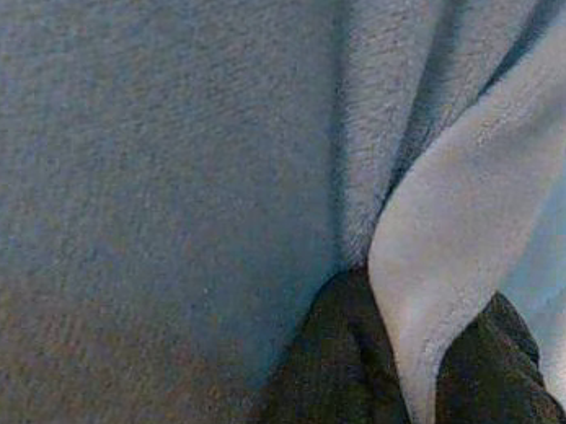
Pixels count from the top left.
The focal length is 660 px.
(1) So how far away from us is point [180, 281] in this picture?
Solution: About 0.070 m.
(2) Is point [247, 310] less than 0.1 m from the camera? True or false?
Solution: True.
(3) Tell me the distance from the viewpoint to point [199, 64].
Solution: About 0.064 m.
(4) How far does point [196, 379] lie from the point of view of this shot?
Solution: About 0.075 m.
